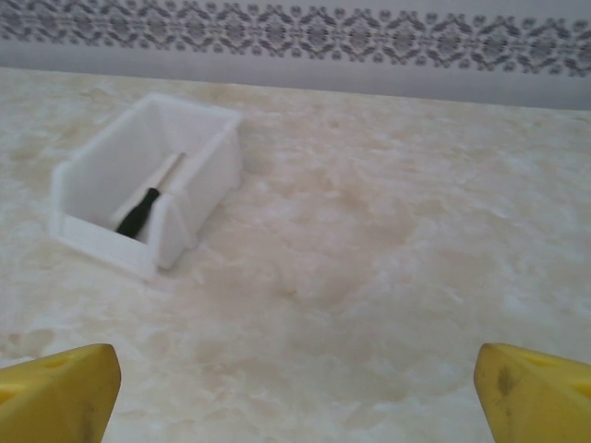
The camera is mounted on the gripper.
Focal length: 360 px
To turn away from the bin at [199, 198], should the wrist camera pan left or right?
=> right
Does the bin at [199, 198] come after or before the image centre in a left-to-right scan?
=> before
